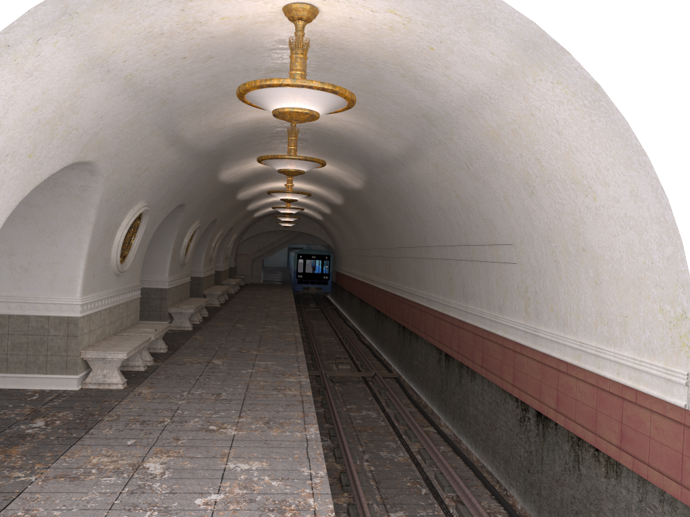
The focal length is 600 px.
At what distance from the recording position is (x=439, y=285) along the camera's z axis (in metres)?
11.1

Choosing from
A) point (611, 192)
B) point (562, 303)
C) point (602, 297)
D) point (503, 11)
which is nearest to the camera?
point (503, 11)

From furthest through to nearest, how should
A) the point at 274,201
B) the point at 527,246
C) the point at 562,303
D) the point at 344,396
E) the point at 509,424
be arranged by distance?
the point at 274,201
the point at 344,396
the point at 509,424
the point at 527,246
the point at 562,303

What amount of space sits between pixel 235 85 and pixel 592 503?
5.87 m

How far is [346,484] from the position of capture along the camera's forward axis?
24.8 ft

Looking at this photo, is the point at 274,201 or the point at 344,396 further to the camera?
the point at 274,201

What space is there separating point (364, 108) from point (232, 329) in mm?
8214

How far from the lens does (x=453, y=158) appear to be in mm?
7513

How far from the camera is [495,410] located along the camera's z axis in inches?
328

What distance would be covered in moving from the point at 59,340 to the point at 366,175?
6638mm

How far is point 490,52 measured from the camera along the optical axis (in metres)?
4.72

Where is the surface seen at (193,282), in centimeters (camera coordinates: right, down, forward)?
(-503, 79, 1986)

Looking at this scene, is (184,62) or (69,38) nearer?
(69,38)

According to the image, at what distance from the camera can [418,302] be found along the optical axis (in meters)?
12.7

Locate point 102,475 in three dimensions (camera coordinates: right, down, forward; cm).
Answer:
(-205, 184, 505)

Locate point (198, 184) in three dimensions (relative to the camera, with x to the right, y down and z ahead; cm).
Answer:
(-297, -151, 1212)

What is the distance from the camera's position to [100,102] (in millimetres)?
5558

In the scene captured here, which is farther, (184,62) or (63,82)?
(184,62)

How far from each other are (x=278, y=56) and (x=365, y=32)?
1256mm

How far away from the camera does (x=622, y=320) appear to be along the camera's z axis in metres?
5.09

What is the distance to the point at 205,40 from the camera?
5.45 m

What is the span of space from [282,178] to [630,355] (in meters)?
13.0

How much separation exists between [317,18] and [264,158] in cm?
332
